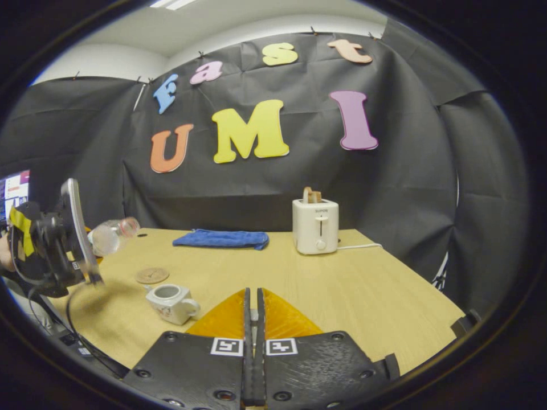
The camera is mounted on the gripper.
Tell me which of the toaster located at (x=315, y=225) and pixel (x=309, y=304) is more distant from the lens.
toaster located at (x=315, y=225)
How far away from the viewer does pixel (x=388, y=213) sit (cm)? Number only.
64
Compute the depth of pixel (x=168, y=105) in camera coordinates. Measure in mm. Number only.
903
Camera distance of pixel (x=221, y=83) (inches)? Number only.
31
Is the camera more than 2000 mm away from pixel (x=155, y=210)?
nope
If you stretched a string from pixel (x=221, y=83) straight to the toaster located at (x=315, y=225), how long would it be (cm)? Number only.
100
